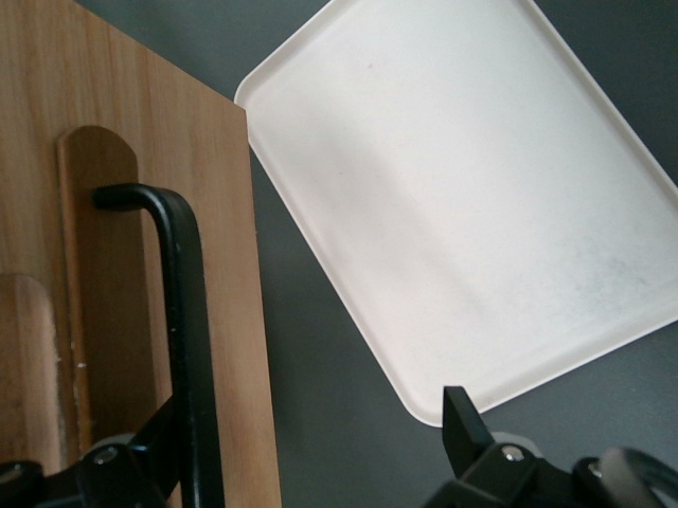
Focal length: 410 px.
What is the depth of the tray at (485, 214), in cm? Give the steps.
Real size ≈ 27.2 cm
Edge pixels: (322, 266), (607, 99)
Apparent size = √((607 - 322)² + (266 - 99)²) = 330 px
Depth = focal length × real size / apparent size = 410 × 27.2 / 330 = 33.8 cm
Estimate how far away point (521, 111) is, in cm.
33.5
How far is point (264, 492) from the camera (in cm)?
20.3
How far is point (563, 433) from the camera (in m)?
0.335
